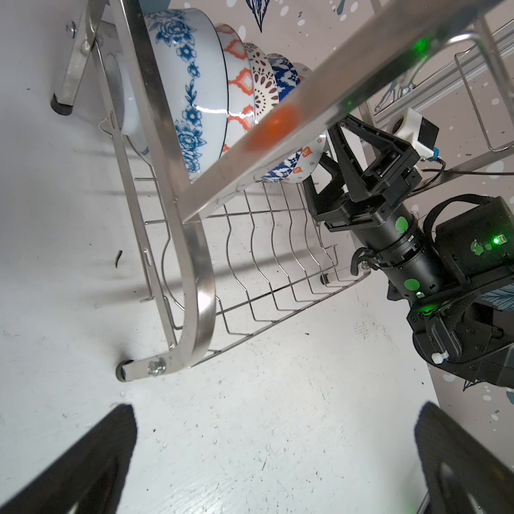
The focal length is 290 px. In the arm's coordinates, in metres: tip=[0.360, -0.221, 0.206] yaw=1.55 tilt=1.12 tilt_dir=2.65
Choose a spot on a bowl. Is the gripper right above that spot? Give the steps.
Bowl: at (237, 65)
Spot straight below the gripper: (97, 411)
Error right in the image ≈ -0.001 m
Error up in the image ≈ 0.205 m
Image right, in the arm's axes = (cos(yaw), sin(yaw)) = (cos(1.55), sin(1.55)) = (0.021, 1.000)
Image up, in the arm's axes = (-sin(yaw), cos(yaw)) = (-1.000, 0.021)
Move = error right × image right + error up × image up = -0.001 × (0.021, 1.000) + 0.205 × (-1.000, 0.021) = (-0.205, 0.003) m
New position = tip + move = (0.360, -0.221) + (-0.205, 0.003) = (0.155, -0.218) m
Length of the move = √((-0.205)² + 0.003²) = 0.205 m
Lined up (within 0.02 m)? 0.205 ≥ 0.02, so no
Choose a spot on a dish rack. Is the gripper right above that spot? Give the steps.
Dish rack: at (288, 275)
Spot straight below the gripper: (97, 411)
Error right in the image ≈ 0.208 m
Error up in the image ≈ 0.157 m
Image right, in the arm's axes = (cos(yaw), sin(yaw)) = (cos(1.55), sin(1.55)) = (0.021, 1.000)
Image up, in the arm's axes = (-sin(yaw), cos(yaw)) = (-1.000, 0.021)
Move = error right × image right + error up × image up = 0.208 × (0.021, 1.000) + 0.157 × (-1.000, 0.021) = (-0.153, 0.211) m
New position = tip + move = (0.360, -0.221) + (-0.153, 0.211) = (0.207, -0.010) m
Length of the move = √((-0.153)² + 0.211²) = 0.261 m
Lined up (within 0.02 m)? 0.261 ≥ 0.02, so no
